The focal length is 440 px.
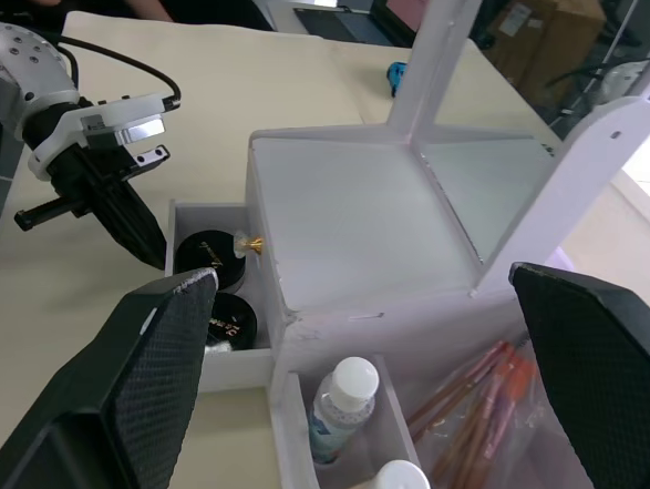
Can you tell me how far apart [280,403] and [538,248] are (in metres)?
0.19

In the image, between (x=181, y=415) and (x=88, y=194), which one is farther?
(x=88, y=194)

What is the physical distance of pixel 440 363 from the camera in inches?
12.15

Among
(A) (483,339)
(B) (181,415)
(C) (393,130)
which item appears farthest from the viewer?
(C) (393,130)

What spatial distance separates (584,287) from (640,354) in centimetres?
1.6

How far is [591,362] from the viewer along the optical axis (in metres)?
0.07

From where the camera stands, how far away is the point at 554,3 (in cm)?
20.8

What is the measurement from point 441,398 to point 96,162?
0.951ft

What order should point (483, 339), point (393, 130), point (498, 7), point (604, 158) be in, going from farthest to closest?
point (393, 130) → point (483, 339) → point (498, 7) → point (604, 158)

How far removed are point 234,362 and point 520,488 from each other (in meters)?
0.21

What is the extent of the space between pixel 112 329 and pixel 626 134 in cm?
19.8

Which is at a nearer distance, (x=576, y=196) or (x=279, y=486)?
(x=576, y=196)

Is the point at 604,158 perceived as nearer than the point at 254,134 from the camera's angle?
Yes

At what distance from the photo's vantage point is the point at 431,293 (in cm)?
25.1

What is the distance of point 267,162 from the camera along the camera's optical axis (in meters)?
0.31

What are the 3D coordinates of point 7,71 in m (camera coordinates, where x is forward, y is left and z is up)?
(0.290, 0.214, 0.117)

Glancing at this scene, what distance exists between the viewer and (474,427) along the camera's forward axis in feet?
0.93

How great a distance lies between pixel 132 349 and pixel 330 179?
0.26m

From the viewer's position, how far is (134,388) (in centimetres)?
6.0

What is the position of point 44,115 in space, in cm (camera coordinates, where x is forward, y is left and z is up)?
(30.0, 19.5, 9.0)

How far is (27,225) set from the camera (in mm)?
291

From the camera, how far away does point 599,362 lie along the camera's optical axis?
71 mm

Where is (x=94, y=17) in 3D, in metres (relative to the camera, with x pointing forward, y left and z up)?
(0.631, 0.338, 0.333)
